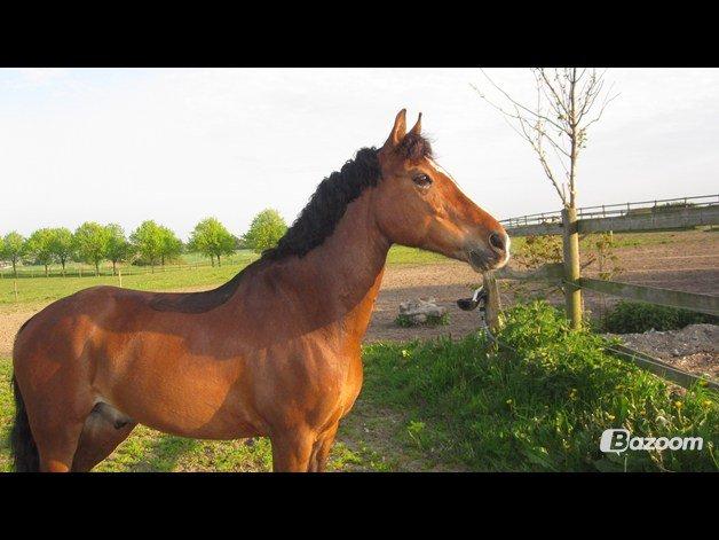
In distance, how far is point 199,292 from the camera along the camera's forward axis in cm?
292

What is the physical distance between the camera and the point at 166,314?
2.68 meters

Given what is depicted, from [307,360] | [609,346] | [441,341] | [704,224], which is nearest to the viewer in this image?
[307,360]

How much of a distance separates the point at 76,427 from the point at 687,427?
13.3ft

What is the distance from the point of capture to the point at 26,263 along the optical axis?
232 feet

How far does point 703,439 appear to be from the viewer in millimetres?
3027

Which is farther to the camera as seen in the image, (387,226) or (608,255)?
(608,255)

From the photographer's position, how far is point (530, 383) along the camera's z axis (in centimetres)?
470

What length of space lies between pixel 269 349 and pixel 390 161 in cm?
129

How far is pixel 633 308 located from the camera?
7.97 meters

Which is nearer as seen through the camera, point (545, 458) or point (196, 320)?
point (196, 320)

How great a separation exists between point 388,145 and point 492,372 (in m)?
3.43

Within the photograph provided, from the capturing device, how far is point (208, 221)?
60.4 m

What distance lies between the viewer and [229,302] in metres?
2.71

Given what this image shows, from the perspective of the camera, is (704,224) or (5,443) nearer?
(704,224)

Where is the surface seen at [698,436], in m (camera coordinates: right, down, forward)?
(2.29, 1.12, 3.07)

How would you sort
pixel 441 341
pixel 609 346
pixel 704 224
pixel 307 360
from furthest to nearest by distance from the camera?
pixel 441 341
pixel 609 346
pixel 704 224
pixel 307 360

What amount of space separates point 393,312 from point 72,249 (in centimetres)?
6367

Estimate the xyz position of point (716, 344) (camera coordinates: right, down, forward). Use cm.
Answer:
(505, 105, 644)

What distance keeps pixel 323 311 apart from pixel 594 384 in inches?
112

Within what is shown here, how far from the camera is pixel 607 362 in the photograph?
4.28 metres

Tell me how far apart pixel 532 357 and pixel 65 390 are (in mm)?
4173

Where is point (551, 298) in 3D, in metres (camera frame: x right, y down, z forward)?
(4.76, 0.71, 11.29)
